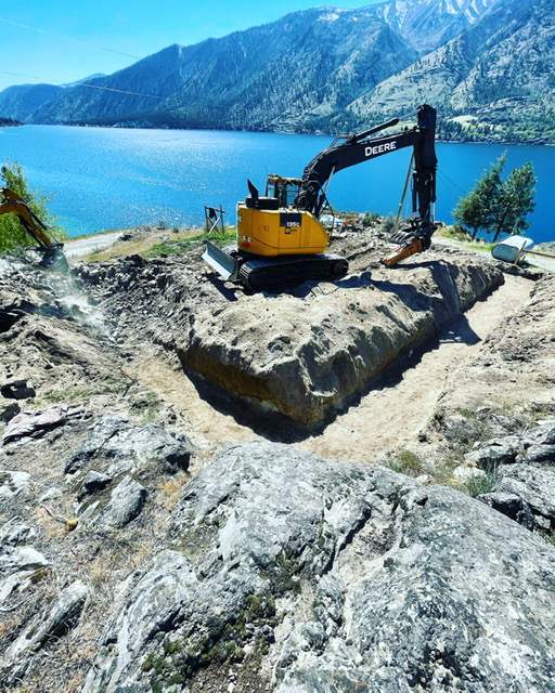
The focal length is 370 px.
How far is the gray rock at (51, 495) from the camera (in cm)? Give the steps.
Edges: (39, 502), (60, 489)
Actual span ≈ 35.5 cm
Span in the image = √((60 - 39)² + (502 - 489)²) = 25 px
Depth = focal length · actual span / span in the image = 370 · 35.5 / 25 = 525.4 cm
